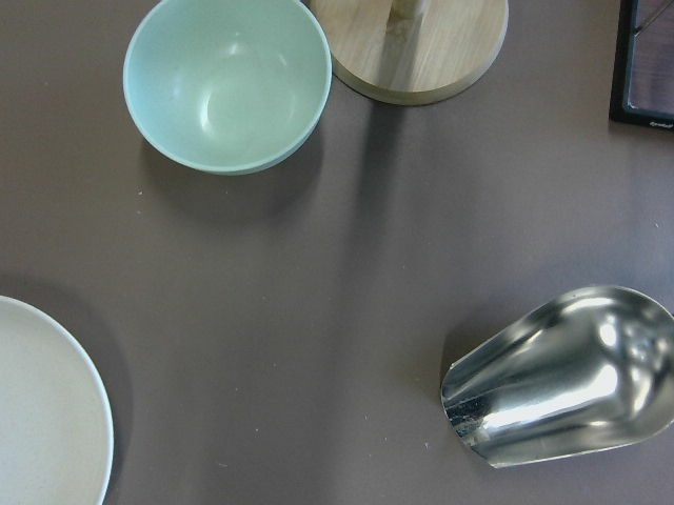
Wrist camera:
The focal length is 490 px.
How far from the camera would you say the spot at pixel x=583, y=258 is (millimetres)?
Around 349mm.
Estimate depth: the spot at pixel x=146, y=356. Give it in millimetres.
Around 344mm.
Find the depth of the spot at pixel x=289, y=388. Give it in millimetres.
Around 338mm.
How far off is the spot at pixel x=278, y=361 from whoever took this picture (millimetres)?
Around 341mm.
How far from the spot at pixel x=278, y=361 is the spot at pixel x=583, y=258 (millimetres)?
Around 230mm.
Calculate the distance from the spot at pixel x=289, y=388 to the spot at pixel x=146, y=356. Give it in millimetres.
Around 103mm.
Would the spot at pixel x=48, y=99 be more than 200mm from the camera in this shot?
Yes.
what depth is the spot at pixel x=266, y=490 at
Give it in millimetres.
Around 328mm.
